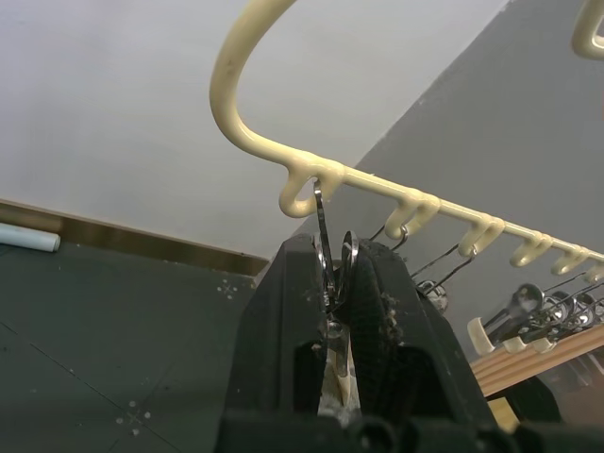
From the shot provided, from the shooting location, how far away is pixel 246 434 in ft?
0.170

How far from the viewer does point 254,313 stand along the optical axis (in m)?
0.070

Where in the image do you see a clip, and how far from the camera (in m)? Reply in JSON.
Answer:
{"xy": [352, 253], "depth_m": 0.090}

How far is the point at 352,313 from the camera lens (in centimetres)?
8.5

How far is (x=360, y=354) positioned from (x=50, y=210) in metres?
1.040

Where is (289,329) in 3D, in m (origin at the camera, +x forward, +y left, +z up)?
(0.064, 0.002, -0.018)

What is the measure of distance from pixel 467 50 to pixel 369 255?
3.110ft

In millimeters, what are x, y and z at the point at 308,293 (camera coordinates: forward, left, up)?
(71, -1, -13)

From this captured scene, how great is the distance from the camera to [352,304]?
0.087 m

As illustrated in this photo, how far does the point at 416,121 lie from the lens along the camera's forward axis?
912 mm

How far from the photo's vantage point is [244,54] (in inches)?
3.91

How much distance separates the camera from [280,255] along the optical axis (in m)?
0.082

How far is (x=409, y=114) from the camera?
0.927 m
